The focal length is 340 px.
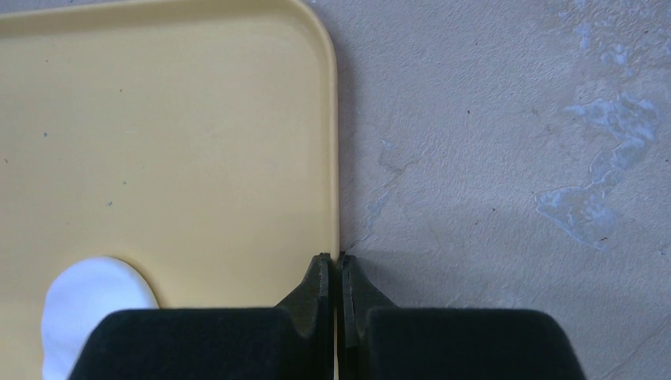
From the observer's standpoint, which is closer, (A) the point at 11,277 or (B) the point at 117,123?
(B) the point at 117,123

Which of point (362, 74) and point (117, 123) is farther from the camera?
point (117, 123)

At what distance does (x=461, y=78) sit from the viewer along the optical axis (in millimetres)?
137

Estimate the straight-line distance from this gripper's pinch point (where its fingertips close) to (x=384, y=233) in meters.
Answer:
0.023

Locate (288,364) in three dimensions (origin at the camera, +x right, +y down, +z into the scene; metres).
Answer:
(-0.006, 0.018, 0.037)

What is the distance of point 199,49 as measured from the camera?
0.506 ft

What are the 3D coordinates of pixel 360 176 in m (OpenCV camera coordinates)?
(0.008, -0.008, 0.148)

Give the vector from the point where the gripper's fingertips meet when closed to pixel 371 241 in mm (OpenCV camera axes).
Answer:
(15, -6, 3)

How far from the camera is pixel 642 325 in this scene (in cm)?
13.4

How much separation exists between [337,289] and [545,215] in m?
0.093

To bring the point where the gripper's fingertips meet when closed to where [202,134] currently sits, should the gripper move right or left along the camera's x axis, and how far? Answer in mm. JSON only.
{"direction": "left", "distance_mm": 62}

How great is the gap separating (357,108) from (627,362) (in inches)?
5.91

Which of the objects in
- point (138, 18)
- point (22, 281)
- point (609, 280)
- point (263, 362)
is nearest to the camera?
point (263, 362)

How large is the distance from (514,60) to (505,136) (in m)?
0.029

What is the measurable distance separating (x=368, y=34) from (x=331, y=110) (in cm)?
3.5

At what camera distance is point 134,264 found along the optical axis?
6.84 inches

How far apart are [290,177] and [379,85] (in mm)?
55

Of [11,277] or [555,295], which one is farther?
[11,277]

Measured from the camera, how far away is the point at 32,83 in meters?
0.174

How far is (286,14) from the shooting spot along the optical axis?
0.473ft

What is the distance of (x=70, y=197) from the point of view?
0.177 m

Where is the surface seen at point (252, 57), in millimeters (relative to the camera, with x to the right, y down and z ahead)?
(-39, -60, 150)

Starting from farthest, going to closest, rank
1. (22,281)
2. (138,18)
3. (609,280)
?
(22,281)
(138,18)
(609,280)

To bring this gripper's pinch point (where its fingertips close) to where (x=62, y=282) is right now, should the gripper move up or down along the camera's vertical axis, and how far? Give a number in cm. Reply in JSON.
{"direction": "down", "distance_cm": 1.9}

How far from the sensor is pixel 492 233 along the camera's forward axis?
14.1 cm

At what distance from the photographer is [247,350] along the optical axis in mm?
32

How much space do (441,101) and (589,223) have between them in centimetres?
7.5
